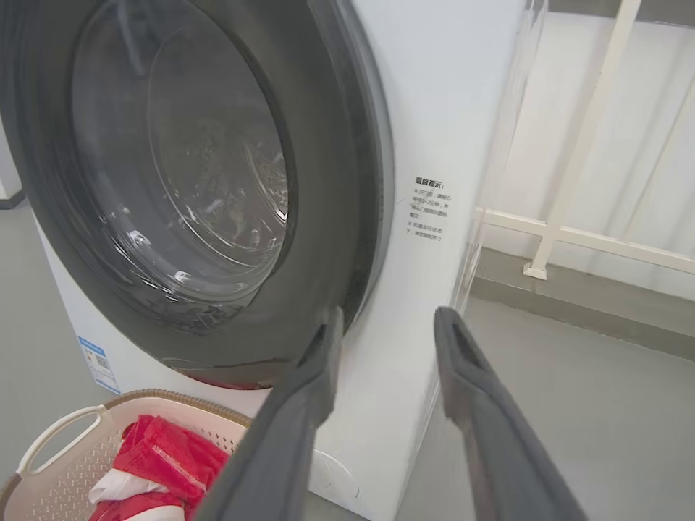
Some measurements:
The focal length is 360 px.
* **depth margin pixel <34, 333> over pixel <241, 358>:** 46 cm
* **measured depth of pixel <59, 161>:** 45 cm
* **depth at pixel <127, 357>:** 58 cm
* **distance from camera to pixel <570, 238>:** 108 cm
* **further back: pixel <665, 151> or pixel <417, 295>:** pixel <665, 151>
